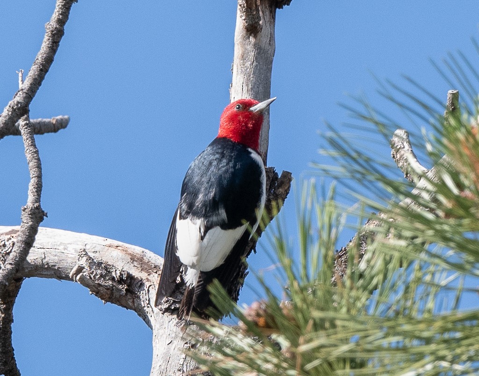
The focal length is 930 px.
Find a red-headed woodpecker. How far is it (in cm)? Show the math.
Pixel: (217, 209)
Endpoints: (180, 316), (253, 99)
Apparent span = sqrt((253 - 180)**2 + (316 - 99)**2) = 229 px
Actual span ~ 20.5 cm
Depth = focal length * actual span / apparent span = 930 * 20.5 / 229 = 83.3 cm
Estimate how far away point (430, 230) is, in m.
0.440
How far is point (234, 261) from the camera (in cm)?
83.2
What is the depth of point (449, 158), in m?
0.441
